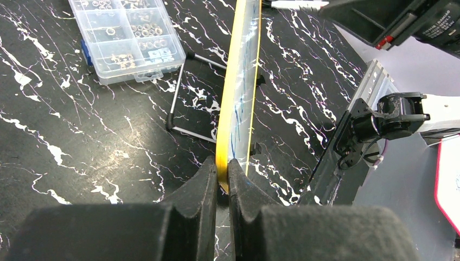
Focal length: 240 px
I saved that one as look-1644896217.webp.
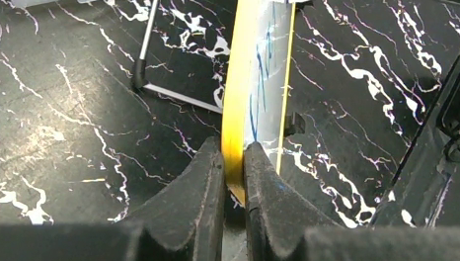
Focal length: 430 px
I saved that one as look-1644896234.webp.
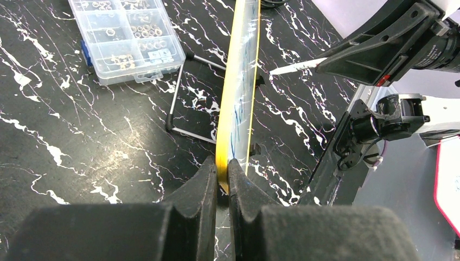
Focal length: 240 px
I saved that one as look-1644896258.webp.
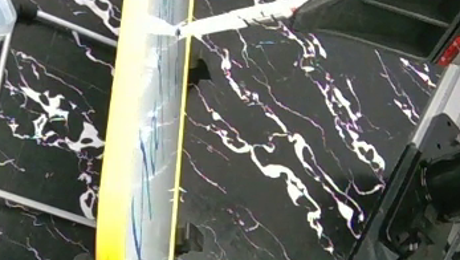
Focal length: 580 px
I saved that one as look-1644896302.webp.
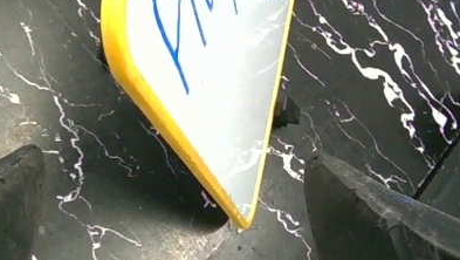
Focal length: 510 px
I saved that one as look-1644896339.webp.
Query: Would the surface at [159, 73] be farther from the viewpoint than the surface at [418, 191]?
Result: no
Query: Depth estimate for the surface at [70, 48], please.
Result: 375 mm
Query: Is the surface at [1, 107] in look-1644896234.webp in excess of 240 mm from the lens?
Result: yes
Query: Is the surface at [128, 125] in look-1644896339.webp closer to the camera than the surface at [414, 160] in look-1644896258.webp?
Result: yes
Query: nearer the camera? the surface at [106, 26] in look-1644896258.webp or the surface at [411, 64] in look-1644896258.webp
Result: the surface at [411, 64] in look-1644896258.webp
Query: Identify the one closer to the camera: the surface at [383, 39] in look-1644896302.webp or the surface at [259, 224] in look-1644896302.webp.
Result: the surface at [383, 39] in look-1644896302.webp
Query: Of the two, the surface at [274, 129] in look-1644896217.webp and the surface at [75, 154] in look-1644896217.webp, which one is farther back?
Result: the surface at [274, 129] in look-1644896217.webp
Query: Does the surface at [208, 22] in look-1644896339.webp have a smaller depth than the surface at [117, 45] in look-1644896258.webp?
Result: yes
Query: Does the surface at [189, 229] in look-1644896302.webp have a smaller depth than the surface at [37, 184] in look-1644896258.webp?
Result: no
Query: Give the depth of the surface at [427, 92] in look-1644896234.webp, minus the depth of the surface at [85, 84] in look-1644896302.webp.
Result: 104 mm
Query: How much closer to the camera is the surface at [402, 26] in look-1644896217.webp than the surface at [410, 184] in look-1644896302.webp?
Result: 330 mm
